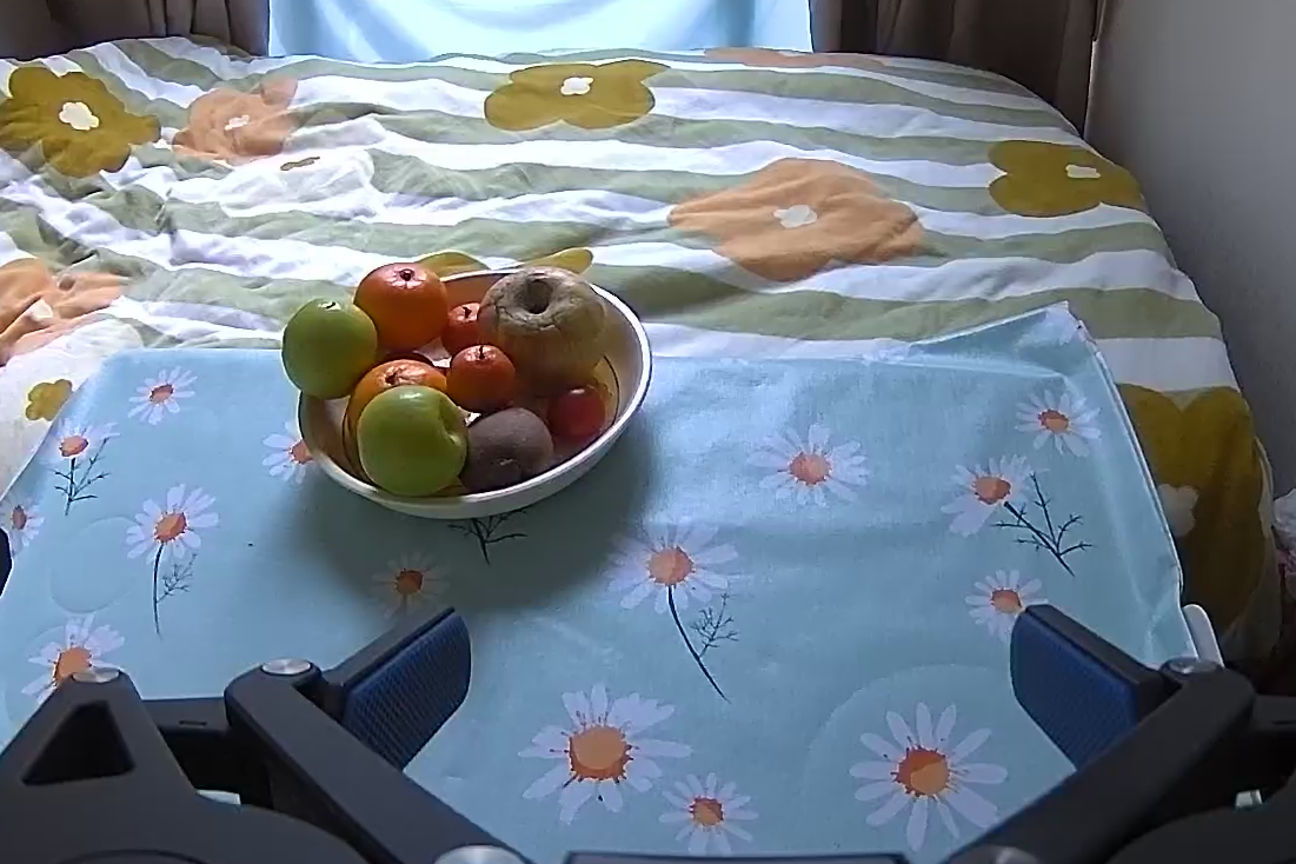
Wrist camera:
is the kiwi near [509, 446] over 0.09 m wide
no

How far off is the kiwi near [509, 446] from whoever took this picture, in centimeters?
around 40.9 cm

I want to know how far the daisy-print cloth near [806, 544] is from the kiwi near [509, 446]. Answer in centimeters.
around 15.2 cm

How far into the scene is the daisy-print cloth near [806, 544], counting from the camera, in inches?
around 16.8 in

